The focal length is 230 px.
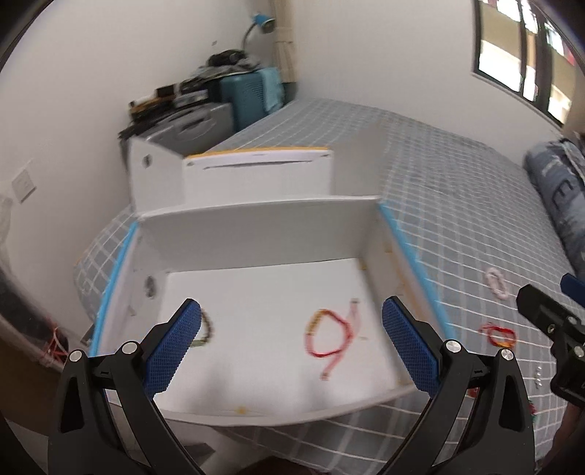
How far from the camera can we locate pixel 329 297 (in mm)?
317

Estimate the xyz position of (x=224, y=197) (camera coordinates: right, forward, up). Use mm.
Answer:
(-149, 484, 97)

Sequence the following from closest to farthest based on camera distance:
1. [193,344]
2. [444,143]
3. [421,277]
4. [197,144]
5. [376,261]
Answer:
[421,277], [193,344], [376,261], [197,144], [444,143]

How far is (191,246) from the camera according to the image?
306 millimetres

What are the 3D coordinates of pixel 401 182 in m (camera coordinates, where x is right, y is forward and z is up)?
(0.321, 0.585, 0.168)

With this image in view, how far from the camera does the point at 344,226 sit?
1.034ft

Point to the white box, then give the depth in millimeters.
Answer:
(256,234), 307 millimeters

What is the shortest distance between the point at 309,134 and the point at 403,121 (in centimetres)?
53.5

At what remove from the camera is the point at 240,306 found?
1.001 feet

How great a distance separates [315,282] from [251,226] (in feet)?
0.421

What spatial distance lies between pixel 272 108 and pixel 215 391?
118.8cm

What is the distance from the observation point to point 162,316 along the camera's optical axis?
11.22 inches

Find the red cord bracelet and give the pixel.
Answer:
[331, 338]

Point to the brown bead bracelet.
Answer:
(208, 328)

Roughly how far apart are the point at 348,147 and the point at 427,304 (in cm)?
32.0

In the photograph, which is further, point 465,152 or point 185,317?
point 465,152

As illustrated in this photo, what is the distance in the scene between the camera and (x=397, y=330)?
92 mm

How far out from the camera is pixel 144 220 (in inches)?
10.18

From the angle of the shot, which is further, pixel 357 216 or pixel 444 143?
pixel 444 143

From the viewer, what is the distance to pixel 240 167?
47.6 centimetres
